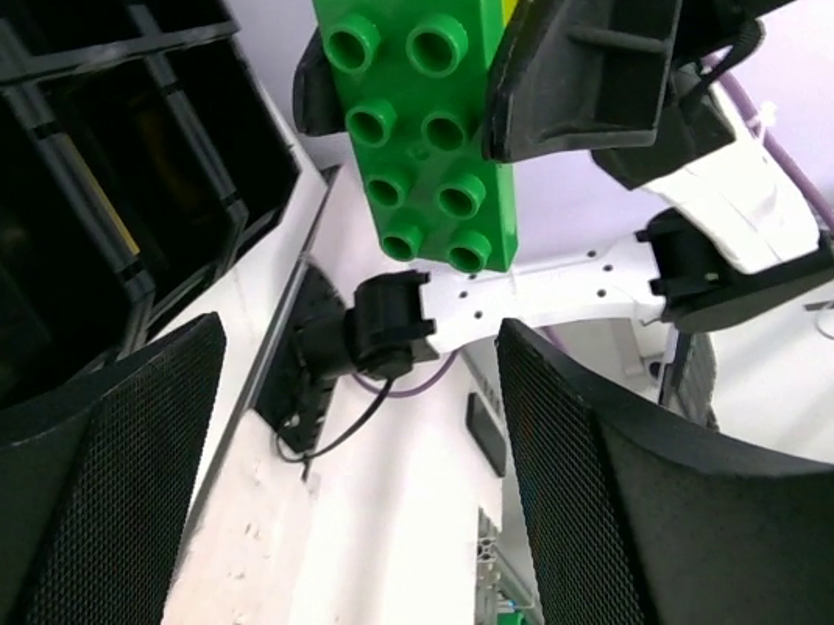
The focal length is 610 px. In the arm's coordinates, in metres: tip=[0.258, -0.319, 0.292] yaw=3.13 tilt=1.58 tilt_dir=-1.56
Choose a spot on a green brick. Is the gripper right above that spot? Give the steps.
Green brick: pixel (409, 39)
Going straight down, the gripper lands at: (357, 327)
Error right in the picture ≈ -0.057 m (measured in the arm's xy plane; from this camera angle, the point appears right of the landing spot)
Error up in the picture ≈ 0.008 m
Picture right, in the arm's axes = (cos(yaw), sin(yaw)) = (cos(3.13), sin(3.13)) = (-1.000, 0.012)
Picture up, in the arm's axes = (-sin(yaw), cos(yaw)) = (-0.012, -1.000)
Move = error right × picture right + error up × picture up = -0.057 × (-1.000, 0.012) + 0.008 × (-0.012, -1.000) = (0.057, -0.009) m
Goal = tip + move = (0.258, -0.319) + (0.057, -0.009) = (0.315, -0.328) m
Length of the move = √(0.057² + (-0.009)²) = 0.058 m
Lined up (within 0.02 m)? 0.058 ≥ 0.02, so no
